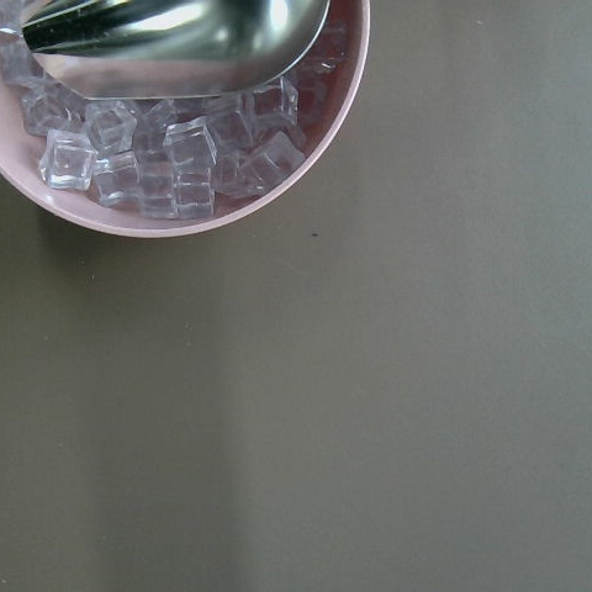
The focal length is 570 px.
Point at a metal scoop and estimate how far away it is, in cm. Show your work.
Location: (107, 48)
Opposite edges: (32, 49), (307, 49)
Span in pixels = 307 - 32 = 275 px
True span ≈ 13.4 cm
Distance from the camera = focal length * true span / span in pixels = 570 * 13.4 / 275 = 27.8 cm
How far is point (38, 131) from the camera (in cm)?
30.6
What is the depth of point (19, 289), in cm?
36.6
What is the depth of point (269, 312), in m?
0.36
